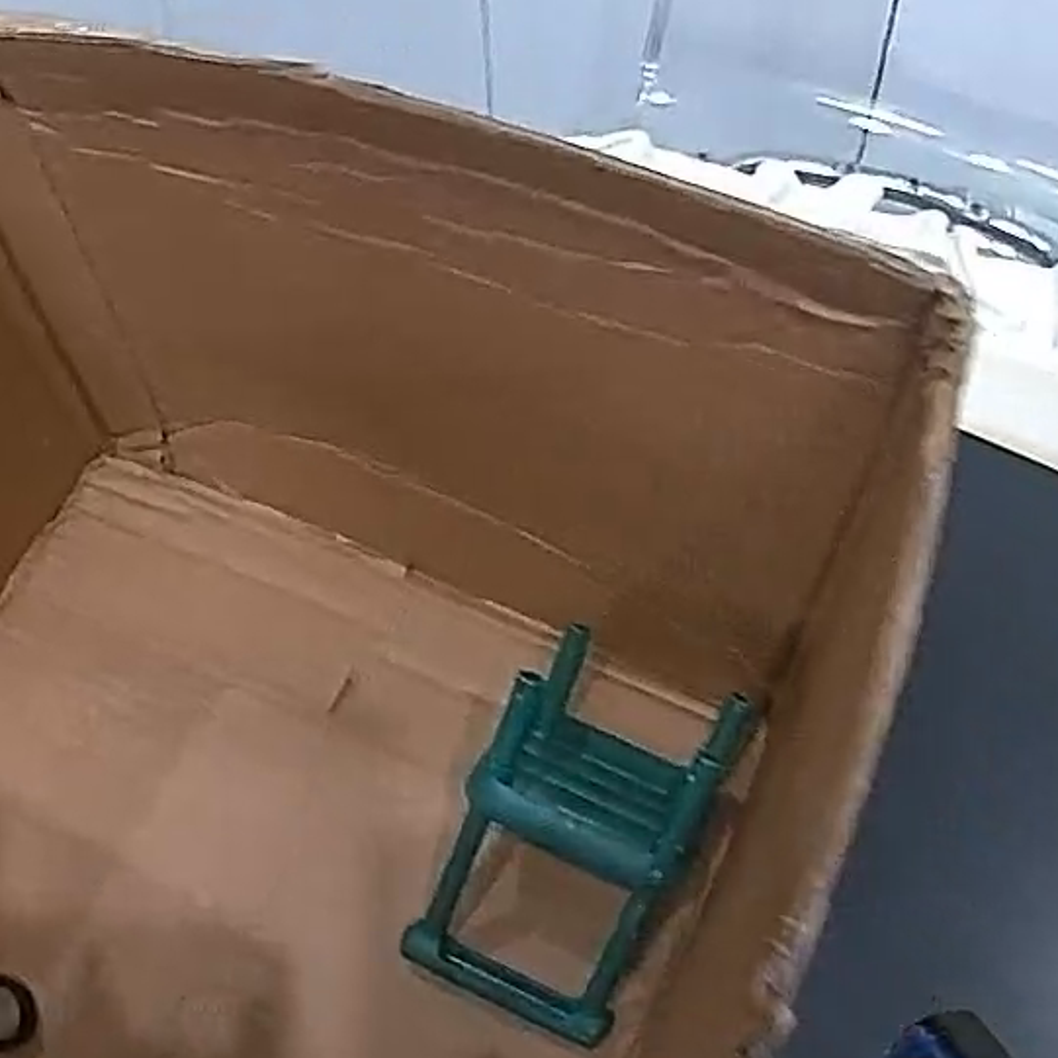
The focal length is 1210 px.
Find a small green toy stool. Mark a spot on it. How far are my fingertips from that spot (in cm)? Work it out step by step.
Where the fingertips would meet: at (384, 1002), depth ≈ 12.9 cm
Small green toy stool: at (579, 793), depth ≈ 34.6 cm
Ahead = object depth − fingertip depth = 34.6 − 12.9 = 21.7 cm
Right of the fingertips ≈ 5.9 cm
Down from the fingertips ≈ -0.1 cm
Straight-line distance = √(ahead² + right² + down²) = √(21.7² + 5.9² + (-0.1)²) = 22.5 cm
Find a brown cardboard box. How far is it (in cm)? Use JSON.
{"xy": [47, 536], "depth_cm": 43.7}
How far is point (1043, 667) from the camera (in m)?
0.386
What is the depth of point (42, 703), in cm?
41.1
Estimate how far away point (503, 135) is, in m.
0.215
